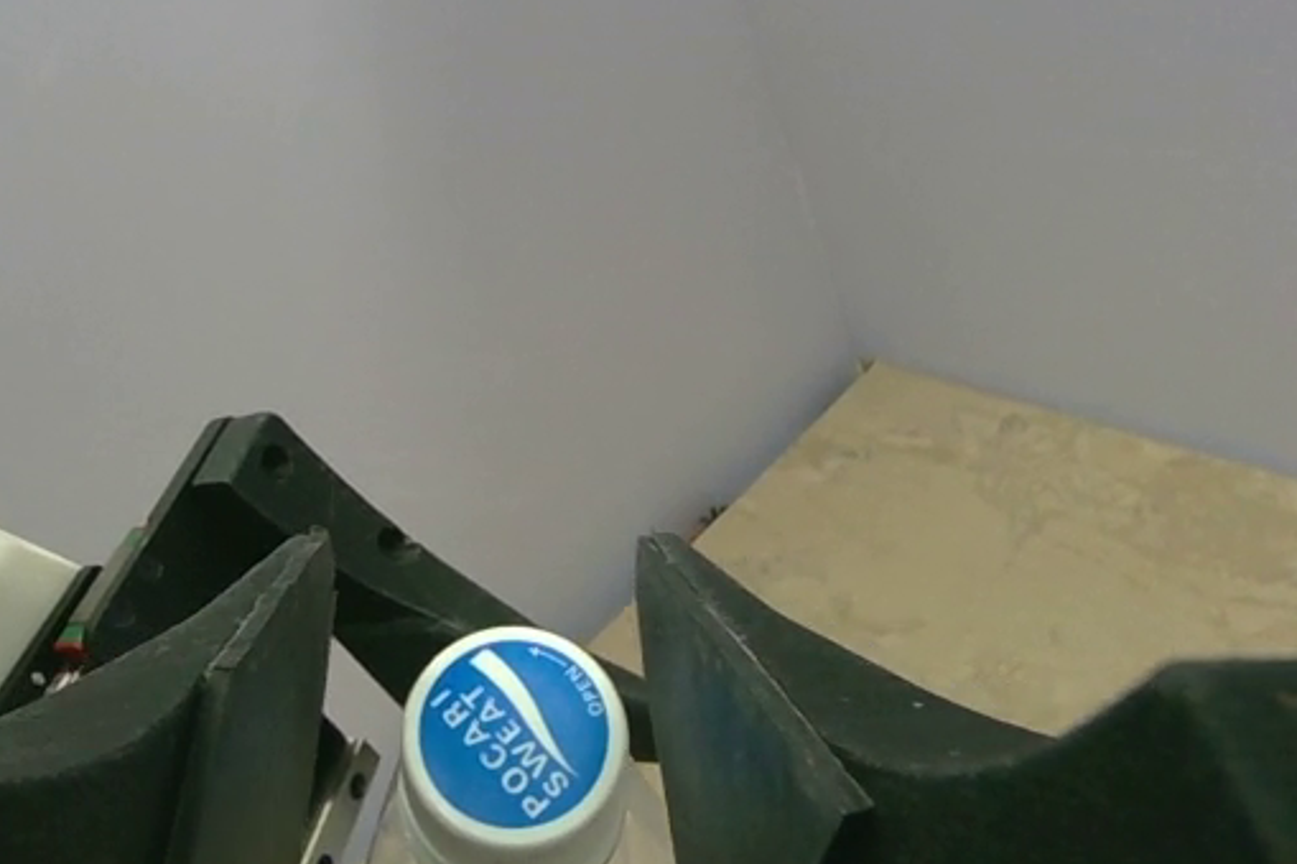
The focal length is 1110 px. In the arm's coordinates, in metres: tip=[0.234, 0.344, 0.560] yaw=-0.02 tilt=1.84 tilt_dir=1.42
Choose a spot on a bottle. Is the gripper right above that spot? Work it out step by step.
Bottle: pixel (523, 814)
Where the gripper would land: (516, 622)
Gap right in the picture ≈ -0.003 m
Gap up in the picture ≈ -0.023 m
Picture right, in the arm's axes = (cos(yaw), sin(yaw)) = (cos(-0.02), sin(-0.02)) = (1.000, -0.020)
Picture up, in the arm's axes = (-sin(yaw), cos(yaw)) = (0.020, 1.000)
Move = gap right · picture right + gap up · picture up = -0.003 · (1.000, -0.020) + (-0.023) · (0.020, 1.000) = (-0.003, -0.023) m
Goal = tip + move = (0.234, 0.344) + (-0.003, -0.023) = (0.231, 0.321) m
Length of the move = √((-0.003)² + (-0.023)²) = 0.023 m
Lined up (within 0.02 m)? 0.023 ≥ 0.02, so no
